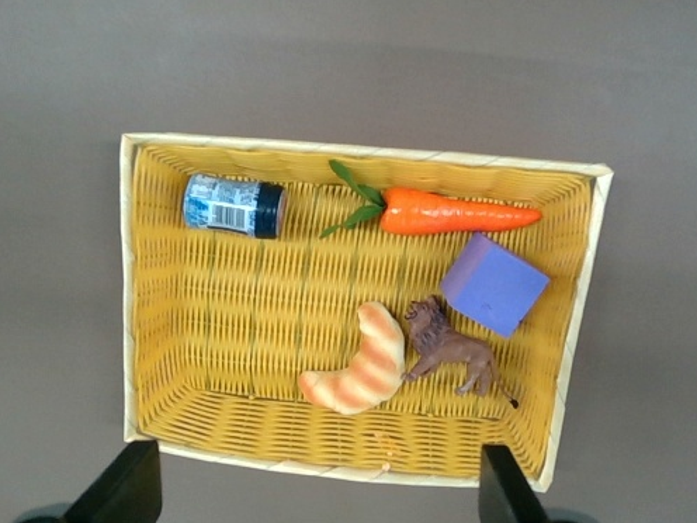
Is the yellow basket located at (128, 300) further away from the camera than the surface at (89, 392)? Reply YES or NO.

NO

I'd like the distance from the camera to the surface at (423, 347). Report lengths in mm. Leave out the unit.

489

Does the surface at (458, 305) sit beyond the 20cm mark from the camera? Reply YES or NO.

YES

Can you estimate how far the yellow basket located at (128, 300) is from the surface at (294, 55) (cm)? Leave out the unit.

25.5

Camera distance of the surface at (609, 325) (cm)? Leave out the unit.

50.8

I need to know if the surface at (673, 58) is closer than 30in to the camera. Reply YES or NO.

YES

